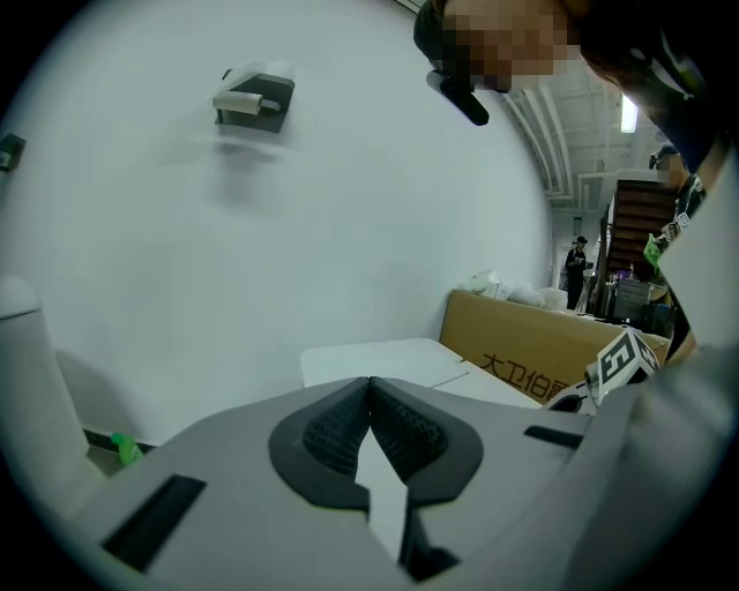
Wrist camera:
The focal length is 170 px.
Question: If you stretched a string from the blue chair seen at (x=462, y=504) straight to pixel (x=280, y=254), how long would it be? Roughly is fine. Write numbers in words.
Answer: no blue chair in view

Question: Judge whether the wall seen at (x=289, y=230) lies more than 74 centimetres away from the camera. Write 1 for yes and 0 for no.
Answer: 0

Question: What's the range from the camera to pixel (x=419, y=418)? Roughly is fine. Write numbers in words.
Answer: seven centimetres

